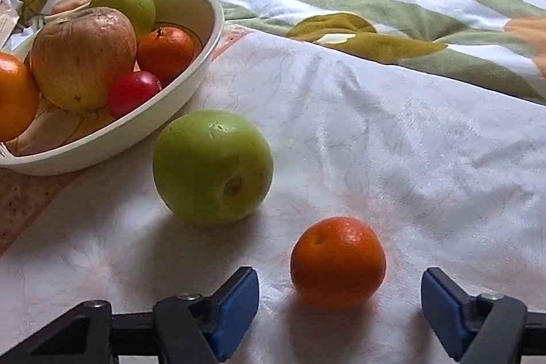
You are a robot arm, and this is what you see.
(1) If y coordinates were measured upward from the bottom edge of the photo, which of the green apple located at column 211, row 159 or the small orange located at column 338, row 258 would have the larger y?
Solution: The green apple
(2) After mirroring the image left-to-right, would the green apple sit to the right or left of the small orange located at column 338, row 258?
Solution: Right
(3) Starting above the green apple, does the gripper need to move right in the image to reach the small orange located at column 338, row 258?
Solution: Yes
